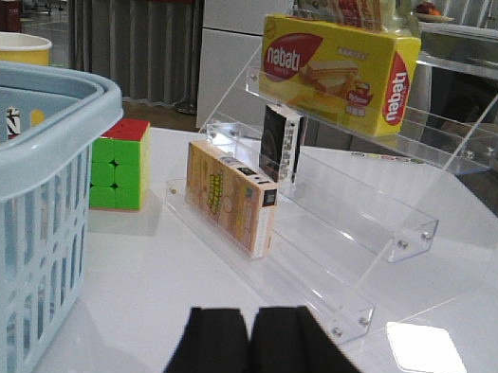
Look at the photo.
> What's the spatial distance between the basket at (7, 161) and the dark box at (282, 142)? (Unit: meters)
About 0.322 meters, straight-line.
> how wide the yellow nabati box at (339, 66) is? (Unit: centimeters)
Close to 9.2 centimeters.
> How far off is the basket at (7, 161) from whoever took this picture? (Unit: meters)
0.200 meters.
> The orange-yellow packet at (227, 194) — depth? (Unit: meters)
It's roughly 0.513 meters from the lens.
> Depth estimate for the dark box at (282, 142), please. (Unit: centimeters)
Estimated at 48.5 centimeters.
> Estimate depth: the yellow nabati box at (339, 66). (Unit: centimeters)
Maybe 46.8 centimeters.
